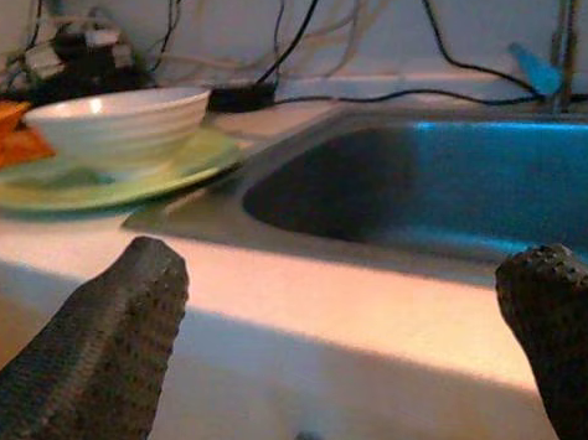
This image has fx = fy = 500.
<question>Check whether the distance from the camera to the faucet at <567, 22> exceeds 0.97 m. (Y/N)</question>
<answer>N</answer>
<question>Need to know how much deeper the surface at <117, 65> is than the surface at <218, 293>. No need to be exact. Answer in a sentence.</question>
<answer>The front-to-back separation from the surface at <218, 293> back to the surface at <117, 65> is 0.61 m.</answer>
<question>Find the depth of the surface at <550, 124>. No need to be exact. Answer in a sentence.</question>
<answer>Seen from the camera, the surface at <550, 124> lies at a depth of 0.54 m.</answer>
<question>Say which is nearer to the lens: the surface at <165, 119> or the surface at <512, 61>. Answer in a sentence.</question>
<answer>Depth-wise, of the surface at <165, 119> and the surface at <512, 61>, the nearer is the surface at <165, 119>.</answer>
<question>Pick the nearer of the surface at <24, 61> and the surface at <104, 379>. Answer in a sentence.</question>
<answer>When the surface at <24, 61> and the surface at <104, 379> are compared by distance to the camera, the closer is the surface at <104, 379>.</answer>
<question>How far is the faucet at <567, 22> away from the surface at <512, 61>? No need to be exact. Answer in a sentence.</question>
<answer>A straight line from the faucet at <567, 22> to the surface at <512, 61> would be 0.08 m long.</answer>
